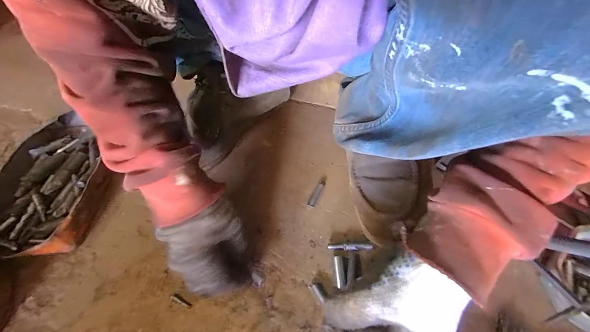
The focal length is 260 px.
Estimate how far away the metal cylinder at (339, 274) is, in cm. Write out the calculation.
Edges: (336, 255), (340, 289)
Real size: about 4.4 cm
Apparent size = sqrt((340 - 336)^2 + (289 - 255)^2) = 34 px
Distance from the camera = focal length * real size / apparent size = 260 * 4.4 / 34 = 33.6 cm
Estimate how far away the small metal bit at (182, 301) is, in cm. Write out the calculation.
Edges: (171, 295), (192, 306)
Real size: about 3.1 cm
Apparent size = sqrt((192 - 171)^2 + (306 - 295)^2) = 24 px
Distance from the camera = focal length * real size / apparent size = 260 * 3.1 / 24 = 33.6 cm
